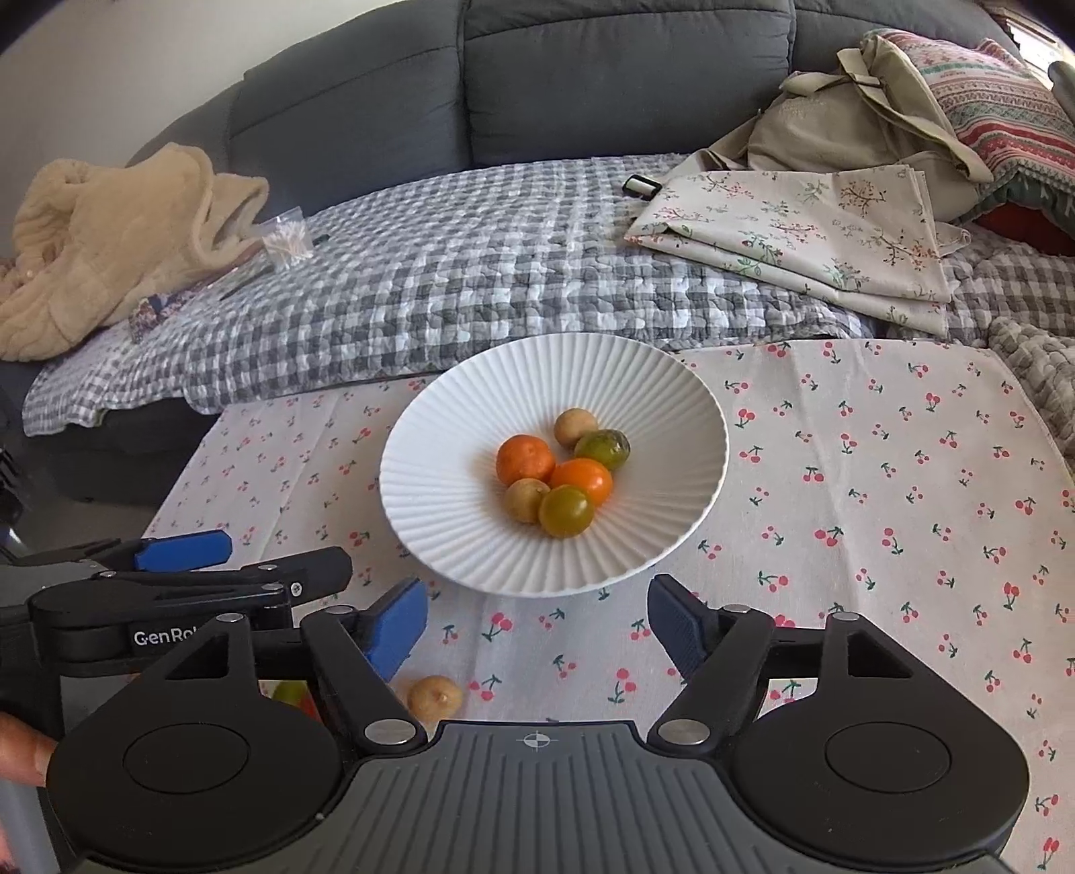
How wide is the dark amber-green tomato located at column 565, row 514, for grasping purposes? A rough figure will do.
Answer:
About 3 centimetres, judging by the image.
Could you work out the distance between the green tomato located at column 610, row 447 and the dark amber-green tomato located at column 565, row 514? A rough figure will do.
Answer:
It comes to 6 centimetres.
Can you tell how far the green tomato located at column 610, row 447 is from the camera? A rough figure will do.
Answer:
31 centimetres from the camera.
